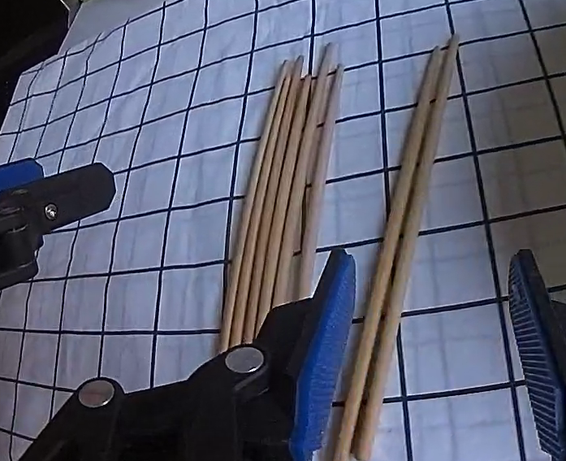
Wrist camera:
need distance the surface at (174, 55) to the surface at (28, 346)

around 10.0 inches

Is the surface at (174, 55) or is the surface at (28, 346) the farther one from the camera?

the surface at (174, 55)

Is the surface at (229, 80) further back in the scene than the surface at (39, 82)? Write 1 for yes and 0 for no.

0

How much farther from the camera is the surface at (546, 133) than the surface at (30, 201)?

around 2.7 inches

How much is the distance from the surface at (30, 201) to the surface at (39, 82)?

around 15.4 inches

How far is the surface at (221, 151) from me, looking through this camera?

around 12.5 inches

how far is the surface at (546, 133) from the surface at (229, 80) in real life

around 8.6 inches

